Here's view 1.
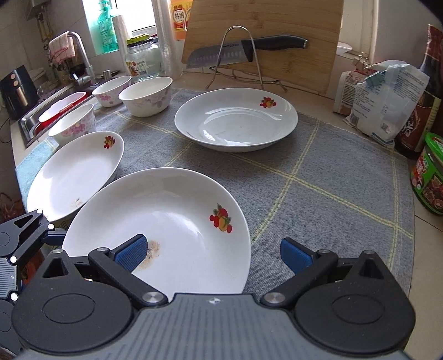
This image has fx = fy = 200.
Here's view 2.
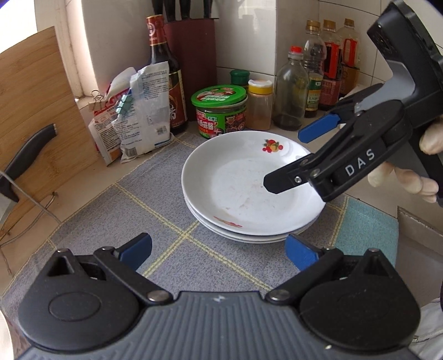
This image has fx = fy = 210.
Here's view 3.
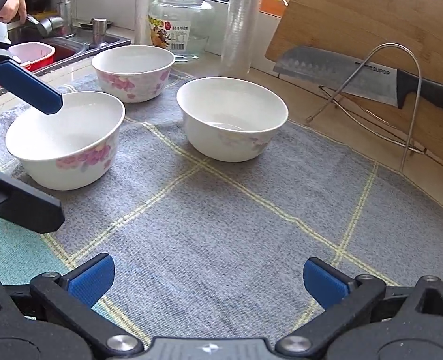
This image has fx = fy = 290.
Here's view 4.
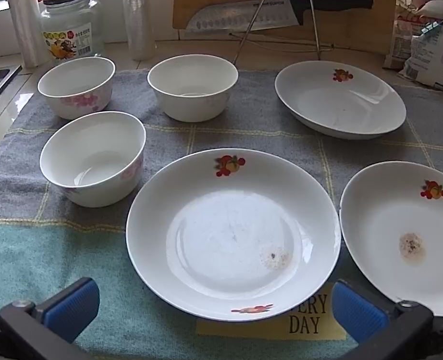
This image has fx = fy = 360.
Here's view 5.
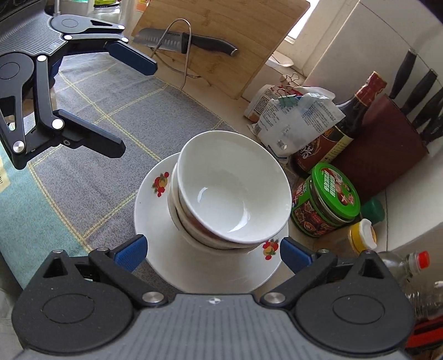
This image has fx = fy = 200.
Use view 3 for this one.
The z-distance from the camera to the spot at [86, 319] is 60 millimeters.
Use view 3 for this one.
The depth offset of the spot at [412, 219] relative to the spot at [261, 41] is -192 millimeters.
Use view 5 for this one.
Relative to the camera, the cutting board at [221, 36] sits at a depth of 311 millimeters.
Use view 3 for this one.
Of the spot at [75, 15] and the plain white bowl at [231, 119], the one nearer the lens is the plain white bowl at [231, 119].
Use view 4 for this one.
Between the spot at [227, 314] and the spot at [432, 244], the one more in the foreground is the spot at [227, 314].
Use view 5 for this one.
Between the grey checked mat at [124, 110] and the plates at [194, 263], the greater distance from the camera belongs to the grey checked mat.
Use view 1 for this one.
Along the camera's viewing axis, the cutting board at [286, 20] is 259 millimeters out.
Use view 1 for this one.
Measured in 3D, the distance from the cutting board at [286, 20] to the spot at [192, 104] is 238 millimeters.
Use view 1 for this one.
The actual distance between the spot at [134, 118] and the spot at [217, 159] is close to 223 millimeters.
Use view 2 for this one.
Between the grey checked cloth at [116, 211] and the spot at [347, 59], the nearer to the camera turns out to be the grey checked cloth at [116, 211].
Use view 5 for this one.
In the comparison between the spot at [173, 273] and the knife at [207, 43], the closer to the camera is the spot at [173, 273].
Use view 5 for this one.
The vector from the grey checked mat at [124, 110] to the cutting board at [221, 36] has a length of 229 millimeters.
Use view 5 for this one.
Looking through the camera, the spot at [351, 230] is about 237 millimeters away.
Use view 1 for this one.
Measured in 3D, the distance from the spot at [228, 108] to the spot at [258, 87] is 138 millimeters.
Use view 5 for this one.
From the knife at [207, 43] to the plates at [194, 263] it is 360 millimeters.
